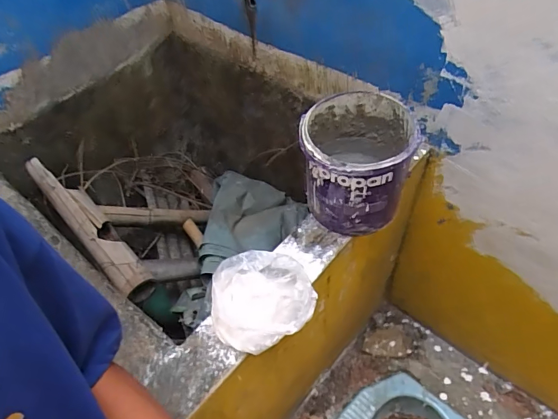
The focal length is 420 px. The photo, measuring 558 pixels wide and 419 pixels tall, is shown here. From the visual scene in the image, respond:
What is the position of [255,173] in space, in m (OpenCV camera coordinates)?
(-0.088, -0.133, 1.573)

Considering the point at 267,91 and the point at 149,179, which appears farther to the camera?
the point at 149,179

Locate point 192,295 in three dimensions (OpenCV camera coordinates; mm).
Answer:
(-233, 230, 1126)

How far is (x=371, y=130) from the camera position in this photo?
0.781 metres

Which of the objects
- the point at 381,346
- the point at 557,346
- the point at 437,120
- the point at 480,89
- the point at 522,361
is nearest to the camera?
the point at 480,89

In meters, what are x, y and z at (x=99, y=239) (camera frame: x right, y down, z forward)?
(-0.392, 0.066, 0.920)

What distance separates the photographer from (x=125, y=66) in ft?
3.904

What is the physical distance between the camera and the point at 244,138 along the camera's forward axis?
1495 mm

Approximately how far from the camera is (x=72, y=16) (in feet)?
3.428

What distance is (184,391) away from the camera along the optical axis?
618 millimetres

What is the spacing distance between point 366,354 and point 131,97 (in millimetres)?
1069

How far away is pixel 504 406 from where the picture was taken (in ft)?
4.003

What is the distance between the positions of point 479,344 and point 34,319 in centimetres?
129.5

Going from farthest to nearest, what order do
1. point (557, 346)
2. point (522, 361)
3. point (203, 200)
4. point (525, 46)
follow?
1. point (203, 200)
2. point (522, 361)
3. point (557, 346)
4. point (525, 46)

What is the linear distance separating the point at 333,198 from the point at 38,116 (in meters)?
0.825

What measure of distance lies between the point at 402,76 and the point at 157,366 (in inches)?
26.80

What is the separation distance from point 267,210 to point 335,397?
59.7 centimetres

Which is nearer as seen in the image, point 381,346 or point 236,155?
point 381,346

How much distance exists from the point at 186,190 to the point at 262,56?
654 mm

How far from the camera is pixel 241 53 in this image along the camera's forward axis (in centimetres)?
108.3

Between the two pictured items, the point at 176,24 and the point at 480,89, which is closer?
the point at 480,89

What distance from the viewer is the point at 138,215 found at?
1134 millimetres

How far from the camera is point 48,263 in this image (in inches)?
12.18
